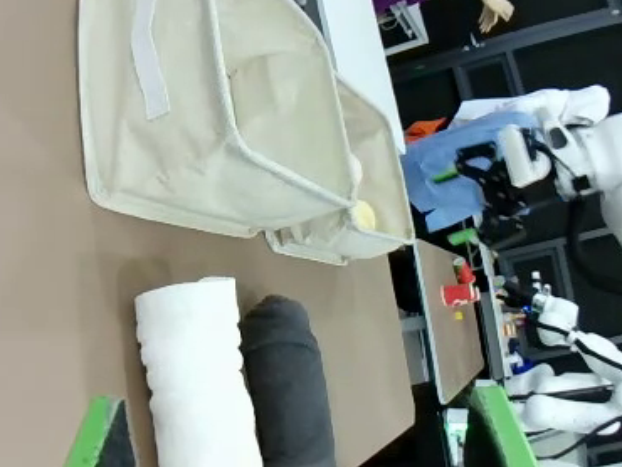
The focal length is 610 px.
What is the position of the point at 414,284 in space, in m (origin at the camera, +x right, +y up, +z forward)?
(0.400, -0.197, 2.326)

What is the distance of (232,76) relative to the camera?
71.6 centimetres

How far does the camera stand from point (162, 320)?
0.452 meters

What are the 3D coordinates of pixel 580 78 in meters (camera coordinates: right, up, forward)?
(2.048, 1.175, 4.209)

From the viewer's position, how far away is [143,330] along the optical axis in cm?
45.6

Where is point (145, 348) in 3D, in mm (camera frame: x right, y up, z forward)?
(-128, -89, 455)

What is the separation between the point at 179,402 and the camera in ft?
1.435

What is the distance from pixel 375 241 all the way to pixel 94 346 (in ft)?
1.563

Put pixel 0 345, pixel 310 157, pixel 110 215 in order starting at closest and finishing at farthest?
1. pixel 0 345
2. pixel 110 215
3. pixel 310 157

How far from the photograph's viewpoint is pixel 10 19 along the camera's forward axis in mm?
409

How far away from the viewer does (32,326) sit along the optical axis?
0.376 metres

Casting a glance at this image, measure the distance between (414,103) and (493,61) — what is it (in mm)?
706

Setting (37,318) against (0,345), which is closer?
(0,345)

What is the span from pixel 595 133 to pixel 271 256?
17.68 inches

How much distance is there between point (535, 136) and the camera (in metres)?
0.738

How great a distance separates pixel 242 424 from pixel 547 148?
0.509 meters

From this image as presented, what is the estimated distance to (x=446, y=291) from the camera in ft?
7.943

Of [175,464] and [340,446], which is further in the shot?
[340,446]

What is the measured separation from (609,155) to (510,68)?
4012 millimetres

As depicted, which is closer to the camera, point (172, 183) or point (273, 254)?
point (172, 183)

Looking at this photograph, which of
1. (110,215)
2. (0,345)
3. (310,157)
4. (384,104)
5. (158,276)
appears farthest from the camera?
(384,104)

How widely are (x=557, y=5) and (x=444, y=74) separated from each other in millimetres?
1069

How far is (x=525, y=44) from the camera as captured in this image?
4.349 meters
